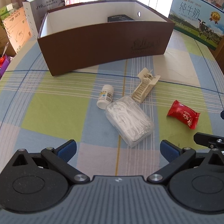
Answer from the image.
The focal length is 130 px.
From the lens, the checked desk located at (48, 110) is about 26 cm away.
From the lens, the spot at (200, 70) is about 34 cm away.
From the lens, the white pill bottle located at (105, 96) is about 25 cm away.
